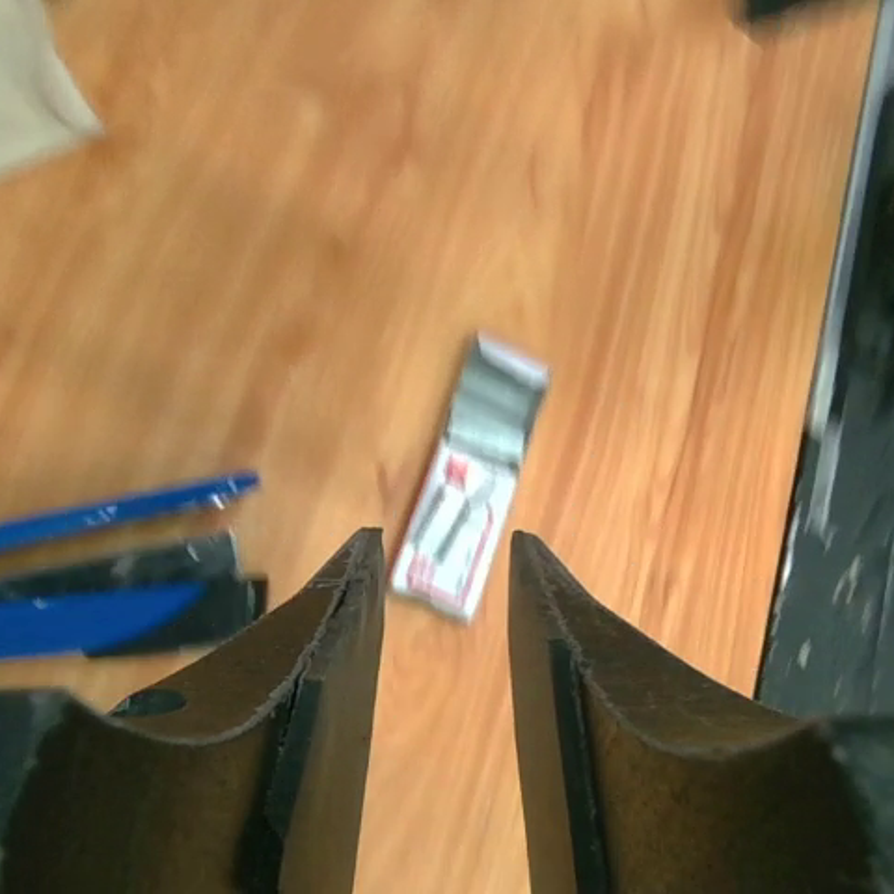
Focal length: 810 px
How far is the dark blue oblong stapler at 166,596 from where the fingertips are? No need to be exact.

175 mm

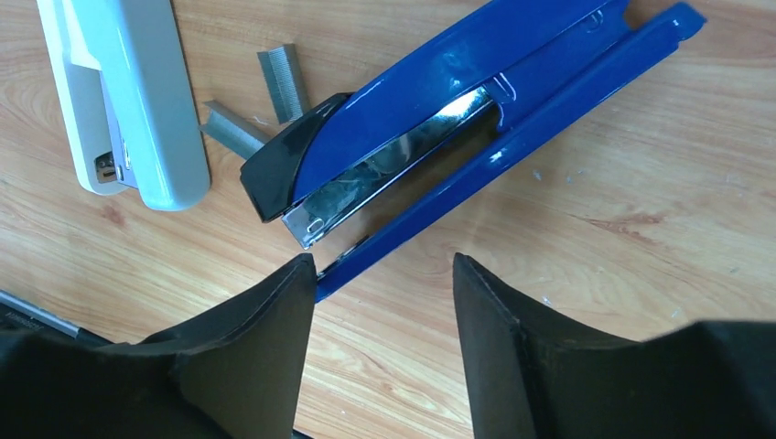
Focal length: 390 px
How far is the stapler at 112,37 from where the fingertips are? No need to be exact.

127 mm

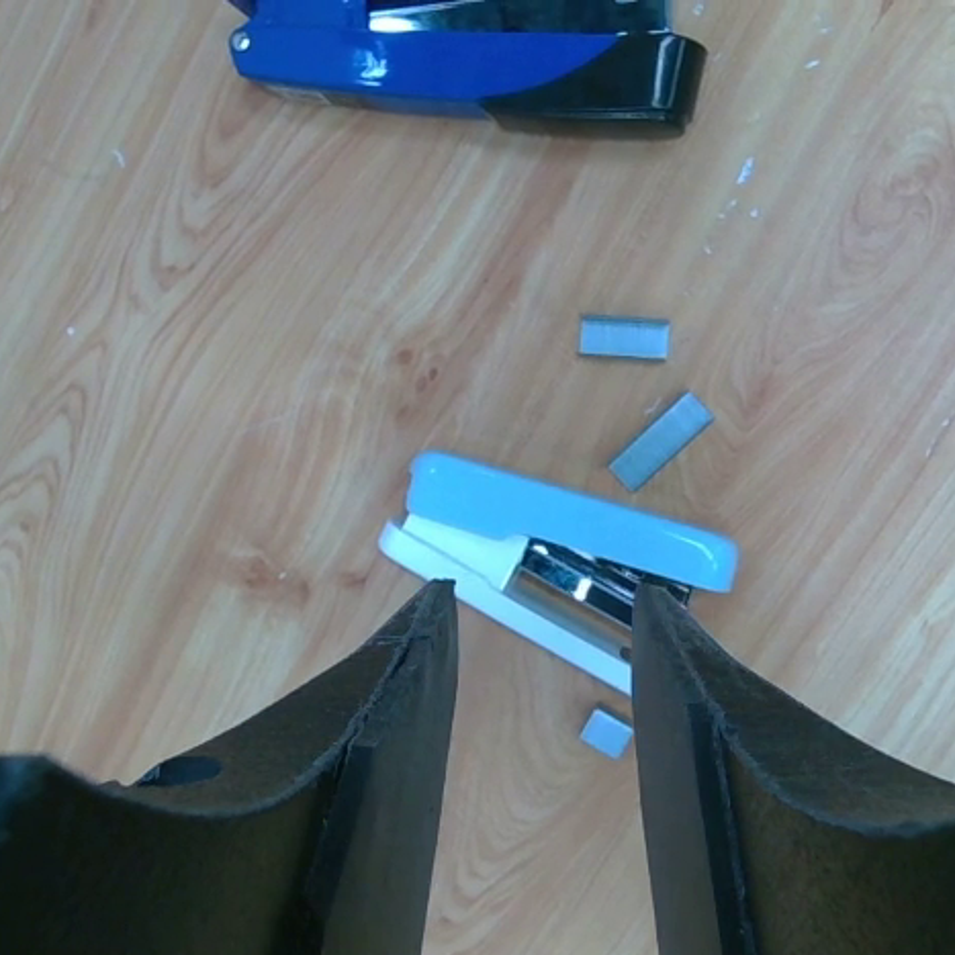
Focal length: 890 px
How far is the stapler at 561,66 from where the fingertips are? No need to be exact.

183 mm

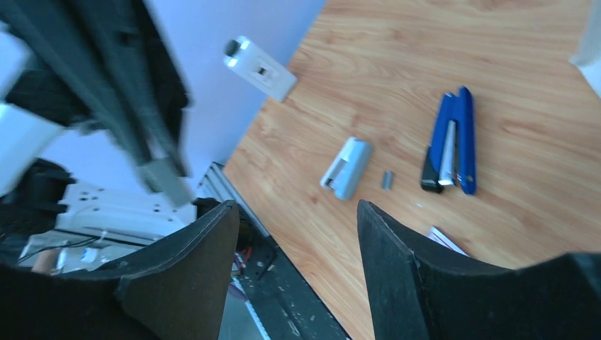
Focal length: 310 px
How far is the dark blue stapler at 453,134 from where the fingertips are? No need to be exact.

347 mm

